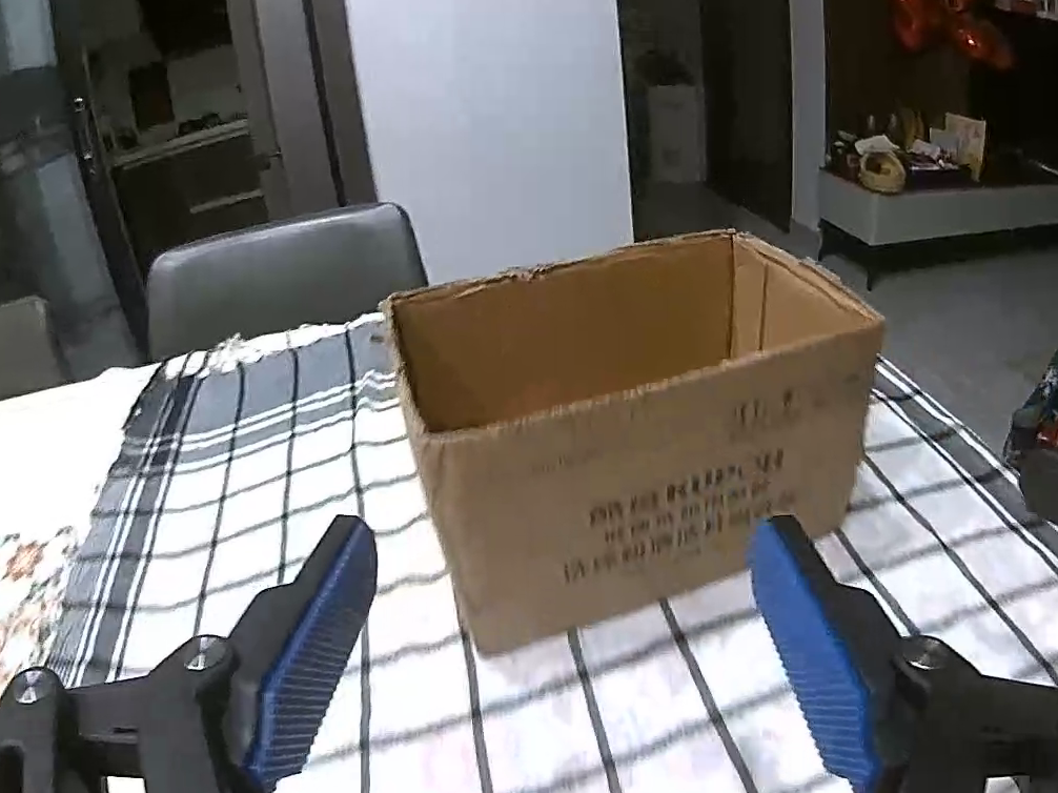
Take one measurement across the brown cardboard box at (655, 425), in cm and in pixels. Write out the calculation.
True size ≈ 20.5 cm
Edges: (619, 250), (688, 587)
Size in the image = √((688 − 619)² + (587 − 250)²) = 344 px
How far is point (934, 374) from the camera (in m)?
1.77
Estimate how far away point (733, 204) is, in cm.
333.3
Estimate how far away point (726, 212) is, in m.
3.18
